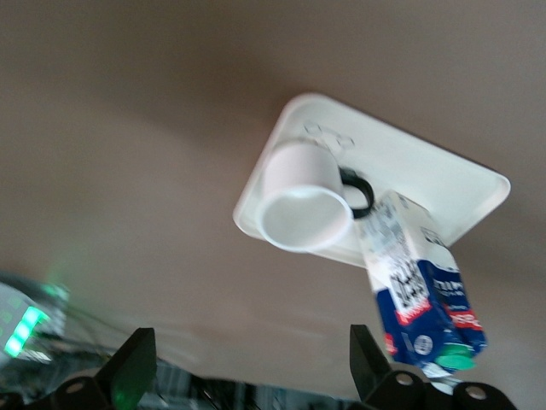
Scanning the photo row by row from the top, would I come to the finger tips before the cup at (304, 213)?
No.

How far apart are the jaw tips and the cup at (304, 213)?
About 24.4 centimeters.

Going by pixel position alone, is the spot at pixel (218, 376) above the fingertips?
No.

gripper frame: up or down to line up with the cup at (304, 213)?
Up.

